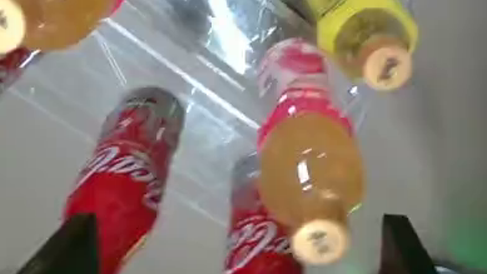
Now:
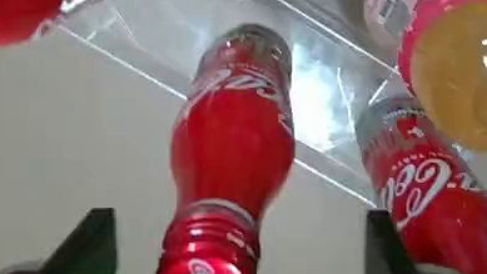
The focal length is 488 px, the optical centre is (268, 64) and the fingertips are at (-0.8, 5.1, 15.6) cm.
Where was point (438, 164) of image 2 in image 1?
[268, 227]
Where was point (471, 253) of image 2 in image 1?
out of view
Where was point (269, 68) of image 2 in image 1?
[152, 144]
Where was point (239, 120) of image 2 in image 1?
[111, 202]
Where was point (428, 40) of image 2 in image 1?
[272, 135]
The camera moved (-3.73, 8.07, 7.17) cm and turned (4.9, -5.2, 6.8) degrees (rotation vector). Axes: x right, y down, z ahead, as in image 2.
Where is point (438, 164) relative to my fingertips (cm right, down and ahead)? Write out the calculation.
Match in image 1: (268, 227)
Lens distortion: small
With the camera's turn undone = (268, 227) rotated by (-4.9, 5.2, -6.8) degrees = (336, 272)
Shift in y = 272 - 164 = 108 px
Pixels from centre = 272 - 64 = 208 px
Depth = (focal length * move down - pixels from centre * move ahead) / shift = (488 * 8.07 - 208 * 7.17) / 108 = (3938.16 - 1491.36) / 108 = 2446.8 / 108 = 22.7 cm
Right of the camera = (x - centre x) * depth / focal length = (438 - 268) * 22.7 / 488 = 7.9 cm
Down from the camera = (y - centre y) * depth / focal length = (164 - 64) * 22.7 / 488 = 4.7 cm
Offset = (right, down, depth) - fingertips = (7.9, 4.7, 22.7) - (-0.8, 5.1, 15.6) = (8.7, -0.4, 7.1) cm
Between the fingers? no
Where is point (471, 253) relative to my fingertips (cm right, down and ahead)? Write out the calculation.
Match in image 1: out of view, so can't triangulate
Depth by eye ~ 18.5 cm
Right of the camera = (x - centre x) * depth / focal length = (471 - 268) * 18.5 / 488 = 7.7 cm
Down from the camera = (y - centre y) * depth / focal length = (253 - 64) * 18.5 / 488 = 7.2 cm
Offset = (right, down, depth) - fingertips = (7.7, 7.2, 18.5) - (-0.8, 5.1, 15.6) = (8.5, 2.1, 2.9) cm
Between the fingers? no
